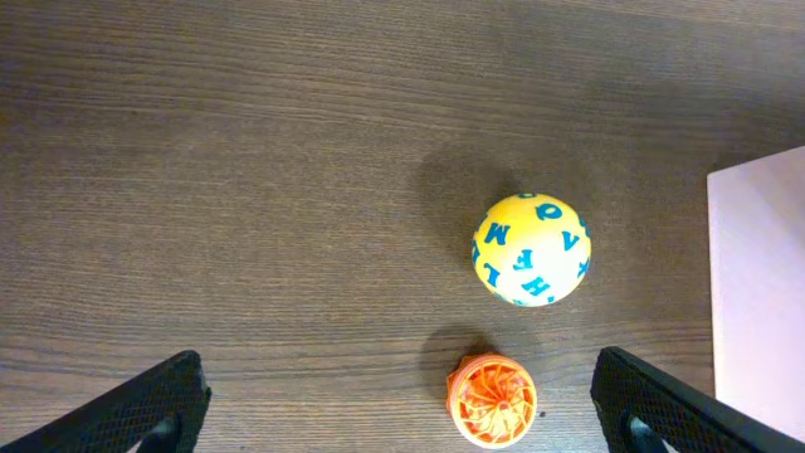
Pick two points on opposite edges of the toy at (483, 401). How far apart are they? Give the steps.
Physical size ≈ 5.3 cm
Edge pixels: (447, 401), (536, 401)
Size in pixels = 536 - 447 = 89 px
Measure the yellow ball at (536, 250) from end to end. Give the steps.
Physical size ≈ 6.3 cm
Edge pixels: (472, 250), (590, 250)
Size in pixels = 590 - 472 = 118 px
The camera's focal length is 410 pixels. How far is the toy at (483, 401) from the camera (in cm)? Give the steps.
Depth = focal length * physical size / size in pixels = 410 * 5.3 / 89 = 24.4 cm
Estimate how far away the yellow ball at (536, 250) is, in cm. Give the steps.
Depth = focal length * physical size / size in pixels = 410 * 6.3 / 118 = 21.9 cm
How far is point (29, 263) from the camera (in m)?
0.236
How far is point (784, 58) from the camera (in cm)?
32.7
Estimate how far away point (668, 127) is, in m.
0.305
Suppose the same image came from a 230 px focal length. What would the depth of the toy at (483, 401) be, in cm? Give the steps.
Depth = focal length * physical size / size in pixels = 230 * 5.3 / 89 = 13.7 cm
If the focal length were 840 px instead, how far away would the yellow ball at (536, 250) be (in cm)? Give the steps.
Depth = focal length * physical size / size in pixels = 840 * 6.3 / 118 = 44.8 cm
